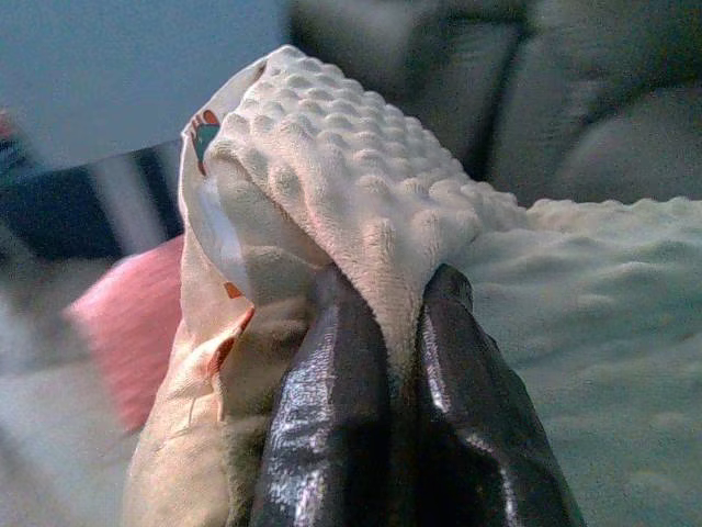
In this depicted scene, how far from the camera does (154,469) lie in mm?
82

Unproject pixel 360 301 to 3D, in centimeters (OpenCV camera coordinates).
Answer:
(0.1, 0.6, 7.4)

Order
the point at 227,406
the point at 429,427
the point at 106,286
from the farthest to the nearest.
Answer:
1. the point at 106,286
2. the point at 227,406
3. the point at 429,427

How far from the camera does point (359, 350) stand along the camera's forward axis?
0.210ft

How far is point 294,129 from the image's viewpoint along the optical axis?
0.132m

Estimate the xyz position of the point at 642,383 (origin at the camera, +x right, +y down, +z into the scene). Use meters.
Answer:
(0.062, 0.025, 0.096)

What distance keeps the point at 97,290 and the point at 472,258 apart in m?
0.476

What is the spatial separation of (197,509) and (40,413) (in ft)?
3.211

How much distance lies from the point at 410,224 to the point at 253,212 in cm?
4.1

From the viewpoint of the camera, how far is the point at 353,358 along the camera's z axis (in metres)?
0.063

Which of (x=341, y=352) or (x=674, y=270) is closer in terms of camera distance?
(x=341, y=352)

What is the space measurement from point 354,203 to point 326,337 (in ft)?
0.142

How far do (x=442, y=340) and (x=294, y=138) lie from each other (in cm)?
8.1

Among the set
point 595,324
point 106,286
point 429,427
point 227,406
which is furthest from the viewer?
point 106,286

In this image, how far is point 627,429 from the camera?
88 millimetres

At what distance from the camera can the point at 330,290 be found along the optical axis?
79mm

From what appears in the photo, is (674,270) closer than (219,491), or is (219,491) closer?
(219,491)

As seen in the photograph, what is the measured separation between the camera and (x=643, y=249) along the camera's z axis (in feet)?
0.403

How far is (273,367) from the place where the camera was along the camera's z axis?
0.092m

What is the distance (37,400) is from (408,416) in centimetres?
101.5

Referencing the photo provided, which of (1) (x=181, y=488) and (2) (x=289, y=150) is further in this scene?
(2) (x=289, y=150)

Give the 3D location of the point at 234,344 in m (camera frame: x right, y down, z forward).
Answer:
(-0.026, 0.017, 0.096)

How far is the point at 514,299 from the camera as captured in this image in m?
0.108
